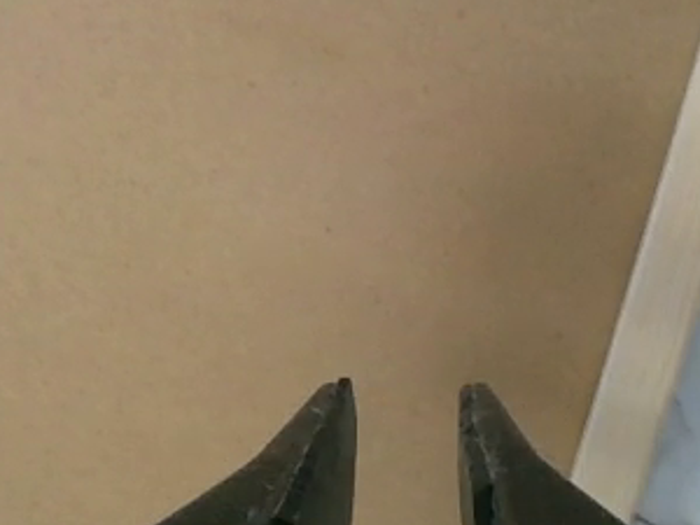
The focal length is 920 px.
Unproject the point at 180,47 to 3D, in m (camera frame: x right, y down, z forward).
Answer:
(-0.037, -0.047, 0.207)

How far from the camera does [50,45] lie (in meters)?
0.211

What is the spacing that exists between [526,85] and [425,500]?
97 millimetres

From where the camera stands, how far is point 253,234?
208mm

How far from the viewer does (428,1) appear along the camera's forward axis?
20.1cm

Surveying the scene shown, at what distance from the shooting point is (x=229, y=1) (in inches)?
8.01

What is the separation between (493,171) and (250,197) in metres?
0.055

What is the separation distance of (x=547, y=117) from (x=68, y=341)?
120mm

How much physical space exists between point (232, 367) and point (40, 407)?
0.046m

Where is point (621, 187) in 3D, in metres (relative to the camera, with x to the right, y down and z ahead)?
(0.060, -0.016, 0.196)

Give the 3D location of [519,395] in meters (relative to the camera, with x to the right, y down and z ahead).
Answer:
(0.039, 0.030, 0.207)

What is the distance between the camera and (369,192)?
0.206 metres

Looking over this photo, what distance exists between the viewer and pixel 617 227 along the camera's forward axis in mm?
197

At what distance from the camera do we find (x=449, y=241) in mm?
205

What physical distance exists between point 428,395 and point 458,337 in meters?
0.015

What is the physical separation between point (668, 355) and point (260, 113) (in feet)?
0.334

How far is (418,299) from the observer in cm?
20.6

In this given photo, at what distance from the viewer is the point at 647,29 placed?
0.191 m
